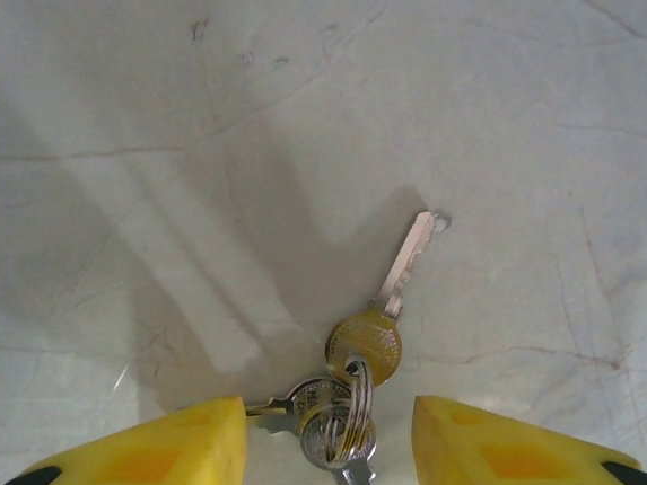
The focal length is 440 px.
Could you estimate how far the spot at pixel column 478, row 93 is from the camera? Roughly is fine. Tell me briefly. Roughly 4 in.
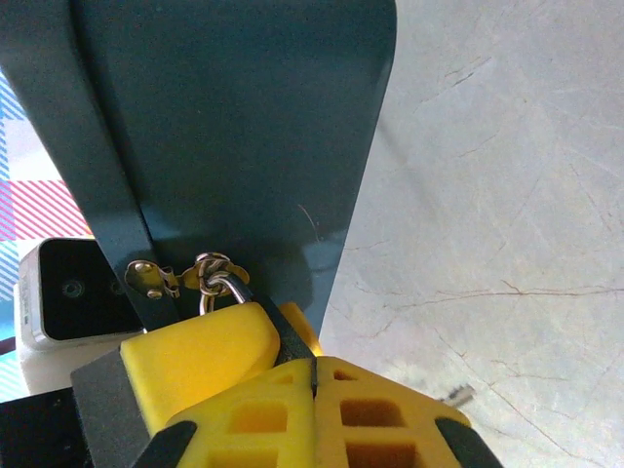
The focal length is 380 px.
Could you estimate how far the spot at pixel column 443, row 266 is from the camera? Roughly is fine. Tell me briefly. Roughly 6 in.
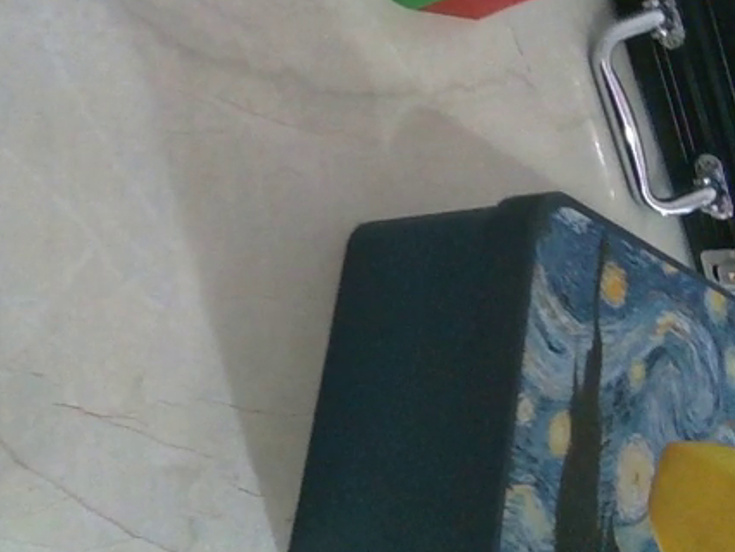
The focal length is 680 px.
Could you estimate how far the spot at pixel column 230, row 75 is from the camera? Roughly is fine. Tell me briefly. Roughly 8 in.
